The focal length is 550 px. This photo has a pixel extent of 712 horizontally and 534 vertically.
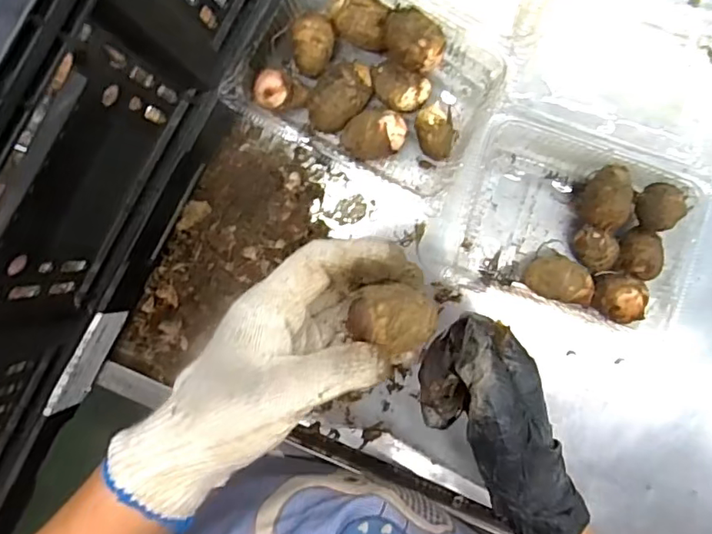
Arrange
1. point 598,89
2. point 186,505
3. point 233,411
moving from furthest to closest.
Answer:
point 598,89
point 186,505
point 233,411

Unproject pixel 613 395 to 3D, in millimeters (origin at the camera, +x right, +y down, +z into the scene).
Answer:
(214, 106, 435)

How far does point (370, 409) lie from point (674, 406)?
0.25 m

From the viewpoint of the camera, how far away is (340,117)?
1.321 ft

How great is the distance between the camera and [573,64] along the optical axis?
1.370 feet

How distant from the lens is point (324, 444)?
45.2cm

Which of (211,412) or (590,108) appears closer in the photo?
(211,412)

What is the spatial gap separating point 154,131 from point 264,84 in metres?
0.08

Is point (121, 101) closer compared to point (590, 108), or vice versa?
point (121, 101)

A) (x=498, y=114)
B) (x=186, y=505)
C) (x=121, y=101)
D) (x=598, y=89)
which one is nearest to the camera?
(x=186, y=505)

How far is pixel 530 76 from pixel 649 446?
32.0cm

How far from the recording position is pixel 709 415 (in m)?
0.43

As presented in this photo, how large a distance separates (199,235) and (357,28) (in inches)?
7.47

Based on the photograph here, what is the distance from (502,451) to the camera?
28.5cm

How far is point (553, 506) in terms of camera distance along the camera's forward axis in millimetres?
297

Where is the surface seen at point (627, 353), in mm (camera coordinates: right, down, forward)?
(226, 72, 435)

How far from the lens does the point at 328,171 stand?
437 mm

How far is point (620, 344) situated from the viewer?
1.424ft

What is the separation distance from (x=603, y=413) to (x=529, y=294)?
0.389ft

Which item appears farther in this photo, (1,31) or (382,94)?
(382,94)

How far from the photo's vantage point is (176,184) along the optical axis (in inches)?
15.70

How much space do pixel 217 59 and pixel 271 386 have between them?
8.98 inches

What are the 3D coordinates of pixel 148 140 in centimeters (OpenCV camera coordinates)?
(-12.9, -8.0, 36.2)
